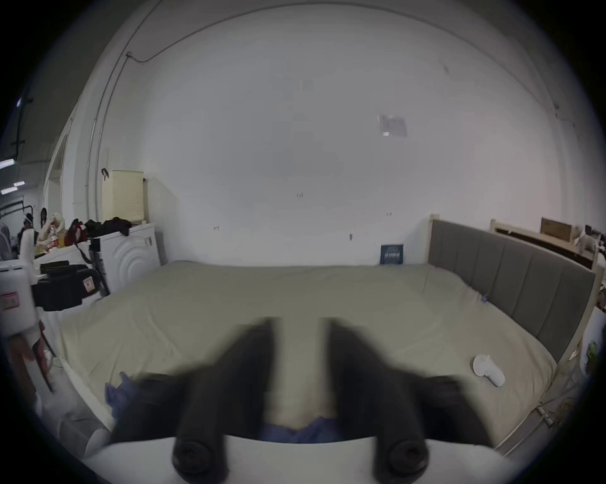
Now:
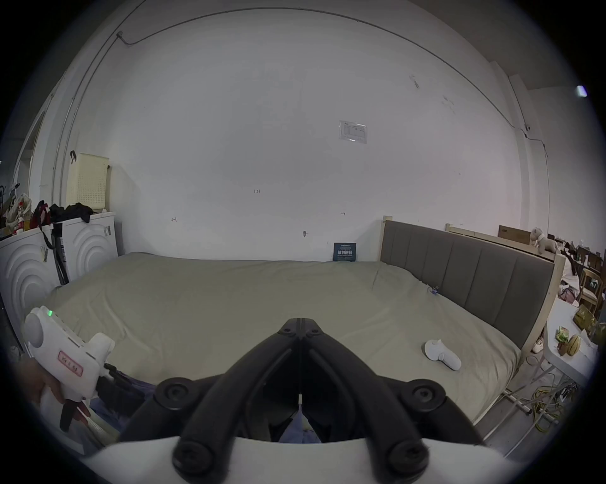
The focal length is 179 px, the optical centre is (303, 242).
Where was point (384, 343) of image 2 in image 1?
[435, 359]
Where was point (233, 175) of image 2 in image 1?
[273, 180]
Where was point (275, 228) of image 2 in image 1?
[320, 233]
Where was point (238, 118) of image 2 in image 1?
[271, 122]
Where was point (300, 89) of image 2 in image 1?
[331, 86]
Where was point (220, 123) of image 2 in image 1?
[253, 129]
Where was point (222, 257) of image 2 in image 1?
[266, 264]
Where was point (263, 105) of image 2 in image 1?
[295, 106]
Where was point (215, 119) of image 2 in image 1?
[248, 124]
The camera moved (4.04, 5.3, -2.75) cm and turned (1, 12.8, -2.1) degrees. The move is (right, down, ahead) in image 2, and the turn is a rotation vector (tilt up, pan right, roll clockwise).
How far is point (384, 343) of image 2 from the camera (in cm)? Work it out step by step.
Match in image 1: (435, 359)
Lens distortion: too large to triangulate
Depth ≈ 43.5 cm
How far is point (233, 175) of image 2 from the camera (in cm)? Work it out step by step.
Match in image 1: (273, 180)
Lens distortion: too large to triangulate
Depth ≈ 110.7 cm
